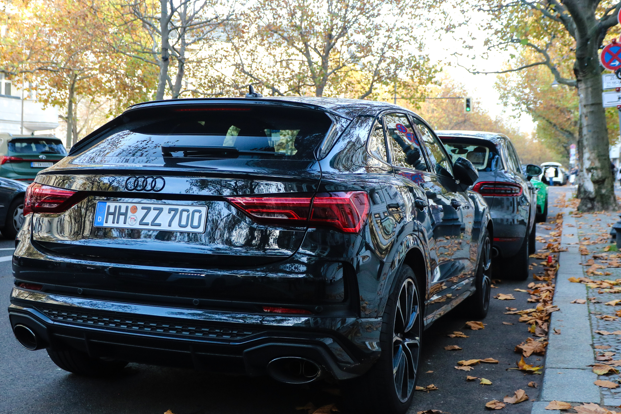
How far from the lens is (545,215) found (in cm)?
1799

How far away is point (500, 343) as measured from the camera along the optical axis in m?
5.59

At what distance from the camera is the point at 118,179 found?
11.2 feet

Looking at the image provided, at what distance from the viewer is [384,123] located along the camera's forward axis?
4311mm

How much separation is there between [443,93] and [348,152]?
75238mm

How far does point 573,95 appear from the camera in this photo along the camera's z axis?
163ft

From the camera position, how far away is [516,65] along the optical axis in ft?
174

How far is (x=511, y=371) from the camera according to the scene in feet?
15.8

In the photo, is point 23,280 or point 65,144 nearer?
point 23,280

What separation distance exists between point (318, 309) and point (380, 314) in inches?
16.0

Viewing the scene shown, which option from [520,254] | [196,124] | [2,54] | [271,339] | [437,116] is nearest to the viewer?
[271,339]

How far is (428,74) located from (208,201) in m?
37.0

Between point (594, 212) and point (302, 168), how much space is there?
15.9m

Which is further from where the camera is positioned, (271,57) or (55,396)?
(271,57)

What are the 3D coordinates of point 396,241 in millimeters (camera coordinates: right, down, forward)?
(428, 171, 3721)

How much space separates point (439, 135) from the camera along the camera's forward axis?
847cm

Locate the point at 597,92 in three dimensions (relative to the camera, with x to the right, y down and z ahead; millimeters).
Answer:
(6664, -2670, 17500)

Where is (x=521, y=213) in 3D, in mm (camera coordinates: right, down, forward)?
(2266, 65, 8098)

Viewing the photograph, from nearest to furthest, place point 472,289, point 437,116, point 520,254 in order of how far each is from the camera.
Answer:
point 472,289 → point 520,254 → point 437,116

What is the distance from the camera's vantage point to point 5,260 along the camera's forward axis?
30.3 ft

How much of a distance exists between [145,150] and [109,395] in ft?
4.80

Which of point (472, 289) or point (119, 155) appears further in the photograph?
point (472, 289)

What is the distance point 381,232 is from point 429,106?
76723 millimetres
